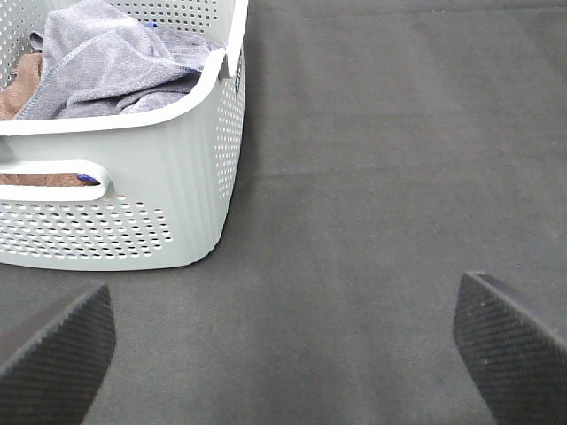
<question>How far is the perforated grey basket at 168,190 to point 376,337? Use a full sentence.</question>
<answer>The perforated grey basket at 168,190 and point 376,337 are 20.9 cm apart.</answer>
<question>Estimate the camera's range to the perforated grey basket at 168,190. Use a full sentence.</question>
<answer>The perforated grey basket at 168,190 sits 30.6 cm from the camera.</answer>
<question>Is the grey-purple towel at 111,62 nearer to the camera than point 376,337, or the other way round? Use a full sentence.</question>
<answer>Between point 376,337 and the grey-purple towel at 111,62, the lens is nearest to point 376,337.</answer>
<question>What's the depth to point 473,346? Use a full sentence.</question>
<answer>In this image, the depth of point 473,346 is roughly 11.3 cm.</answer>
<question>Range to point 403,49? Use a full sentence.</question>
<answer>From the lens, point 403,49 is about 62.6 cm away.</answer>
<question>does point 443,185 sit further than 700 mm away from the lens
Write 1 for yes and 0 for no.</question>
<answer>0</answer>
